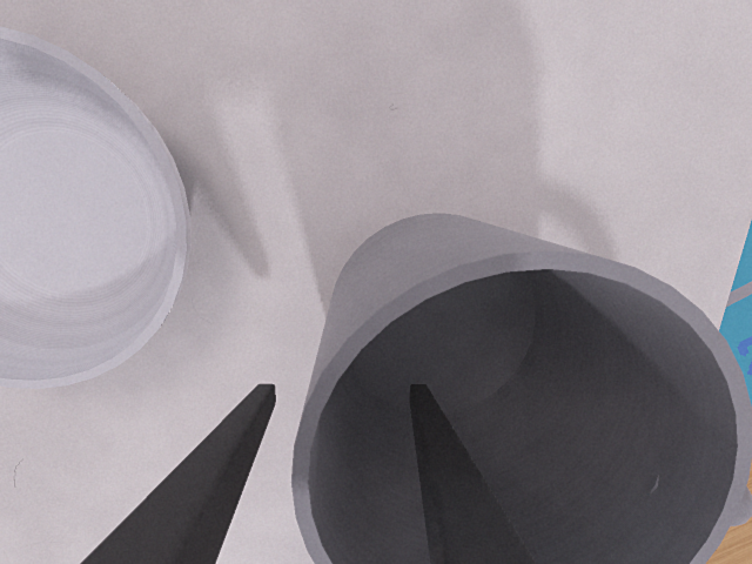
wrist cam up-down from the tool axis to the bowl located at (80,220): 50 millimetres up
fingertip approach distance the spot at (510,441): 8 millimetres
the mug located at (529,394) distance from fingertips: 72 millimetres
